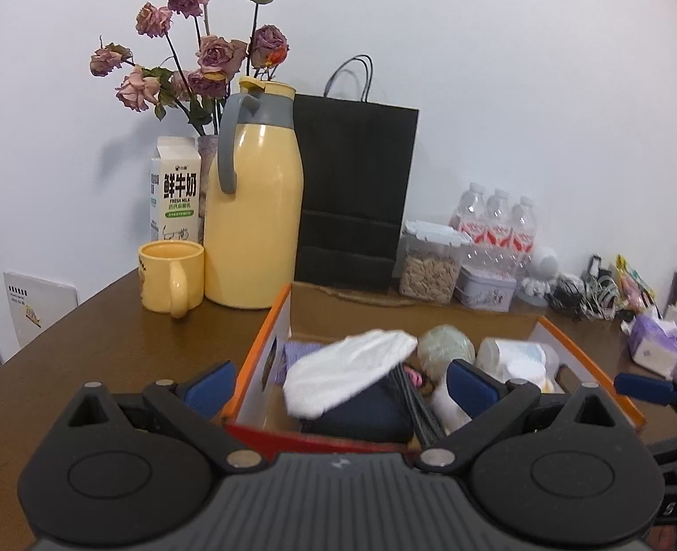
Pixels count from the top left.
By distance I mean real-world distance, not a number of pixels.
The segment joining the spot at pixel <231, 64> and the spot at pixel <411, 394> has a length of 48 cm.
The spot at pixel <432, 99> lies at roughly 58 cm from the camera.
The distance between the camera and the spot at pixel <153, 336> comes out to 34 cm.
